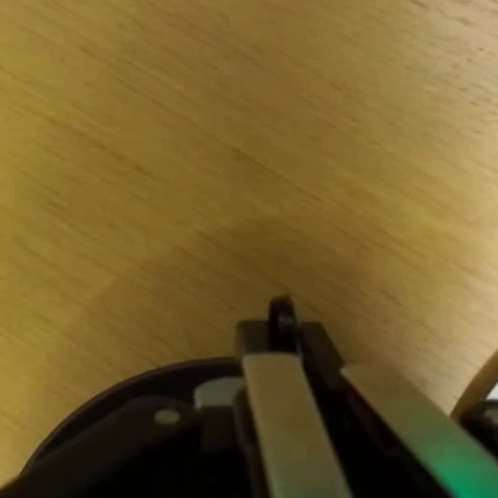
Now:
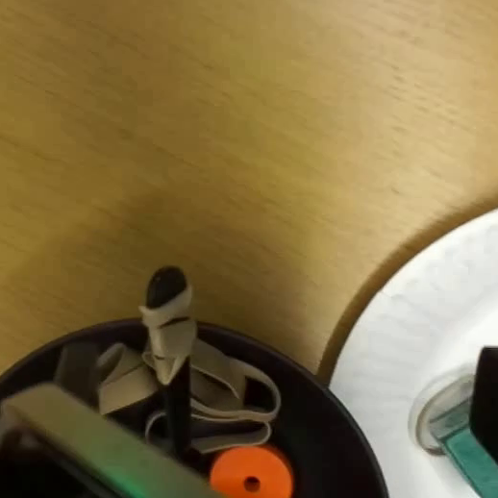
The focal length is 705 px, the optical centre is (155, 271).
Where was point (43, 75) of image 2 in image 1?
[154, 86]
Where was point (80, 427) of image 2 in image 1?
on the gripper
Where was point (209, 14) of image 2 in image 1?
[342, 30]
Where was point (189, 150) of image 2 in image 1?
[307, 177]
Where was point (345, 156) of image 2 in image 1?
[488, 196]
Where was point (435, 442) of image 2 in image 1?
out of view
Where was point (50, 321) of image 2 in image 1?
[135, 352]
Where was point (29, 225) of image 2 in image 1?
[123, 245]
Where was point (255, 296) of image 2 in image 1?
[368, 347]
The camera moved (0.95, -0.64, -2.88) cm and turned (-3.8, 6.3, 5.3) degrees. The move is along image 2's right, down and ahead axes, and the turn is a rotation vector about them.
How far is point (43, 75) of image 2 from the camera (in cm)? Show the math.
Same point in image 1: (154, 86)
Lens distortion: small
Without the rotation = (154, 86) rotated by (3.8, -6.3, -5.3) degrees = (56, 38)
Parallax in y = 38 - 75 = -37 px
Pixels from centre = 38 - 271 = -233 px
Depth = (focal length * move down - pixels from centre * move ahead) / parallax = (705 * (-0.64) - (-233) * (-2.88)) / (-37) = (-451.2 - 671.04) / (-37) = -1122.24 / (-37) = 30.3 cm
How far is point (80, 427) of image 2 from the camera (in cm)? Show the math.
Same point in image 1: it moves with the camera, so can't triangulate
Depth ~ 10.9 cm
